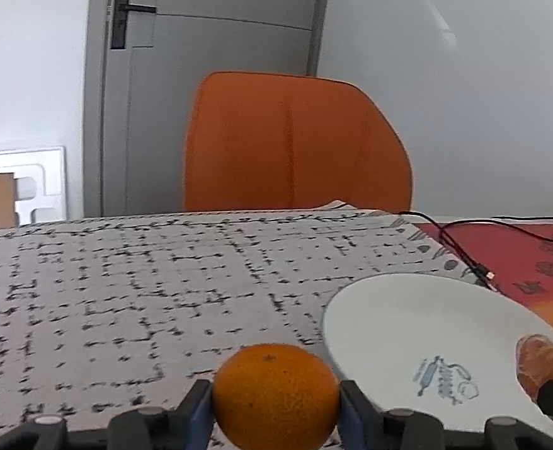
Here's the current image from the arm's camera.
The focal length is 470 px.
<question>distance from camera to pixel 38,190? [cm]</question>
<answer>155.7 centimeters</answer>
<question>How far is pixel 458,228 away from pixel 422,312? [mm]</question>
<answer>333 millimeters</answer>
